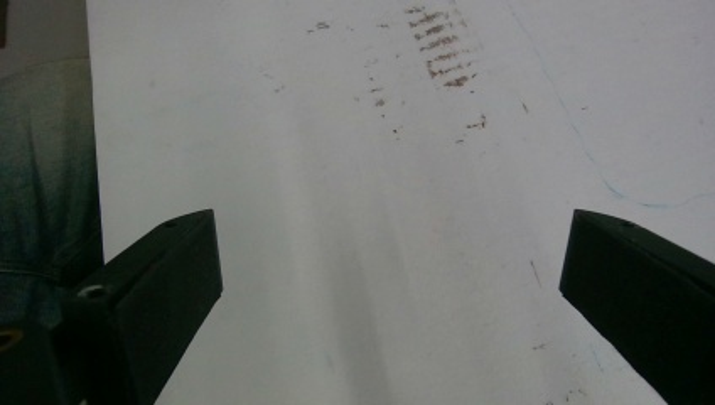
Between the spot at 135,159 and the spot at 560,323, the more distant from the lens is the spot at 135,159.
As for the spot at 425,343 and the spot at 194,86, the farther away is the spot at 194,86.
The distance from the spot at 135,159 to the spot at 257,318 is 5 in.
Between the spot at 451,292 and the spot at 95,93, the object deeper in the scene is the spot at 95,93.
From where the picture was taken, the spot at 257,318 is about 8 in away.
